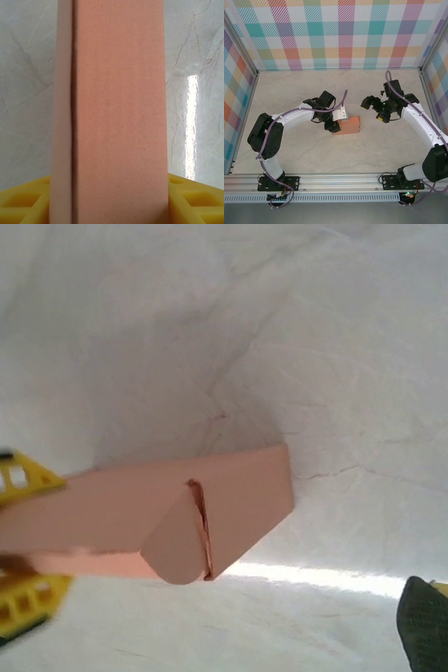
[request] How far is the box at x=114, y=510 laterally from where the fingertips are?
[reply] left by 3.0cm
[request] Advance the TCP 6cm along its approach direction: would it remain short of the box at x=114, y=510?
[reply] yes
